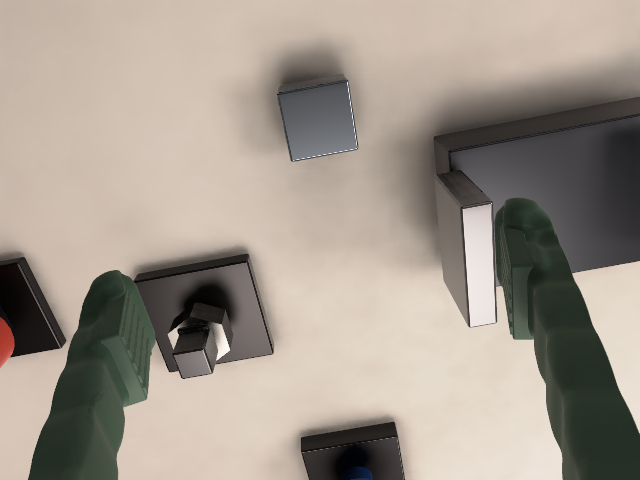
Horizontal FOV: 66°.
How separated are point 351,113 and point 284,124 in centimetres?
4.7

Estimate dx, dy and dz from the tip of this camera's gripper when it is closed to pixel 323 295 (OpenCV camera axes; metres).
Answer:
(0.004, 0.038, 0.266)

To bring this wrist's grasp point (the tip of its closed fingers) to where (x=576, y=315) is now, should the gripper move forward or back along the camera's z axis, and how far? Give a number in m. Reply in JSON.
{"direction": "back", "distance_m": 0.065}

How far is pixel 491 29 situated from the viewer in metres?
0.35

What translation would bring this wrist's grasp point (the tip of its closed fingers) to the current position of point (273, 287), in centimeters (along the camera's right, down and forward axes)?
(-4.0, 3.0, 26.0)

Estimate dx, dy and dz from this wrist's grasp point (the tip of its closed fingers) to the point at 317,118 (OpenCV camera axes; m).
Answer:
(-0.001, -0.097, 0.164)

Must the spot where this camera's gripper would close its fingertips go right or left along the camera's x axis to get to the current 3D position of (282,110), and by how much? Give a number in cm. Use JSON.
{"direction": "left", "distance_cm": 2.5}

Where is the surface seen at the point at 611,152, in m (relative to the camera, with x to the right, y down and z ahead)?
(0.208, -0.062, 0.349)

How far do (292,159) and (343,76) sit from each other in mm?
68

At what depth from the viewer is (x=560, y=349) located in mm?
102

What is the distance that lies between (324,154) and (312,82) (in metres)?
0.05

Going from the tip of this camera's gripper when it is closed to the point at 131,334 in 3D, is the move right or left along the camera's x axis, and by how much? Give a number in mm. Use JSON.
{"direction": "left", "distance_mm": 57}

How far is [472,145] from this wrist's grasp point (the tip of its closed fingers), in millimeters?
215

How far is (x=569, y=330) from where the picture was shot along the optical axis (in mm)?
108

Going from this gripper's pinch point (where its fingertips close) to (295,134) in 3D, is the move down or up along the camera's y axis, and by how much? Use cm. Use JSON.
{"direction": "up", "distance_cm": 8.6}

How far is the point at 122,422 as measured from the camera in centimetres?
13.4

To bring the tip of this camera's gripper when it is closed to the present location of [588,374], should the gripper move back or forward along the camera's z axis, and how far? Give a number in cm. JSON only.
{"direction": "back", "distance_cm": 8.1}

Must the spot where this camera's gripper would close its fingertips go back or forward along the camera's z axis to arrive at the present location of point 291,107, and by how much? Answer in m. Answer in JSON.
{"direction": "forward", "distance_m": 0.160}

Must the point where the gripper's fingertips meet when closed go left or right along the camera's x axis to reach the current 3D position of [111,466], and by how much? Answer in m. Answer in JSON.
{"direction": "left", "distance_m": 0.048}

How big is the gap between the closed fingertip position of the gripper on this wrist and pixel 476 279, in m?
0.17
